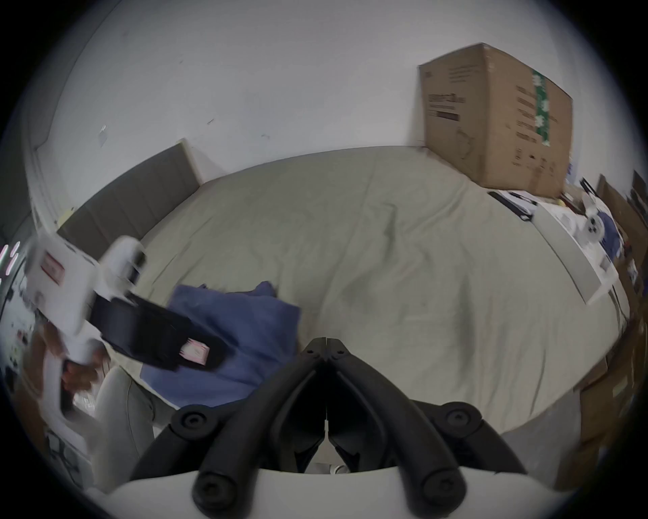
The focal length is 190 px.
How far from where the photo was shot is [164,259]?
1.473 feet

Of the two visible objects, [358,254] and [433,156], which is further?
[433,156]

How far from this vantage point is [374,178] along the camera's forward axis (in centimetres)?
56.2

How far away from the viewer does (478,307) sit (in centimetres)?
20.8

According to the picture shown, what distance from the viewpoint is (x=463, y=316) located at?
206 mm

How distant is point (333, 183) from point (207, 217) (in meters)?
0.455

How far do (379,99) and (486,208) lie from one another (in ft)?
2.716

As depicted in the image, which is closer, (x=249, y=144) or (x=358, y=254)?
(x=358, y=254)

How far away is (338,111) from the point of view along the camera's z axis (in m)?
0.833

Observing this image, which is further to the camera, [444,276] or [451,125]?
[451,125]

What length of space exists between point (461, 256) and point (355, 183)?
377 millimetres

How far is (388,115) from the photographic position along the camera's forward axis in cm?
81.5

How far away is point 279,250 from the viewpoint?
368 millimetres

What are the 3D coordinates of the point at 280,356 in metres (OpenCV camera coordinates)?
(-0.050, 0.112, 0.202)

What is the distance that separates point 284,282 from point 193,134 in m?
1.337

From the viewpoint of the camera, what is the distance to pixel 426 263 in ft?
0.928

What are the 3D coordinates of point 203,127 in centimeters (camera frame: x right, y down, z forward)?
(-78.1, -85.6, 88.6)

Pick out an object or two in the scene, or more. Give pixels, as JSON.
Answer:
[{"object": "shirt", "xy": [259, 316]}]
